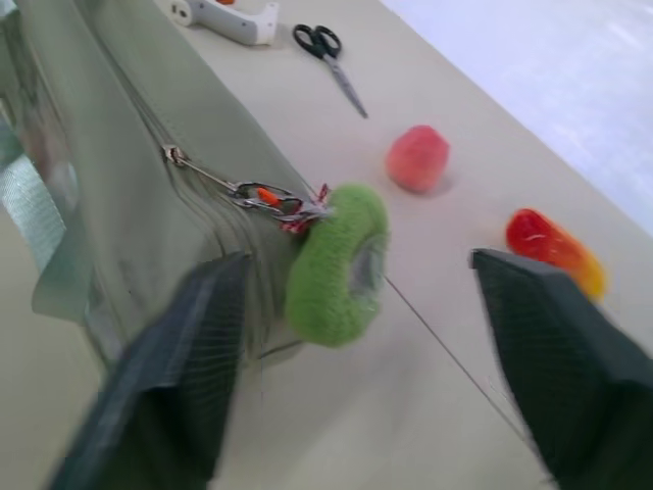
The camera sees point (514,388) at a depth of 81 mm.
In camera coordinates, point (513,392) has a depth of 81 mm.
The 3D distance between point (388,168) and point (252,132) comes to 250 mm.
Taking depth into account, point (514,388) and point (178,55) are 204 mm apart.
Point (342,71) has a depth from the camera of 532 mm.
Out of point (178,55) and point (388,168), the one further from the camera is point (388,168).
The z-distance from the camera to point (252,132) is 175 mm.
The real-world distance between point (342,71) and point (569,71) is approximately 423 mm.
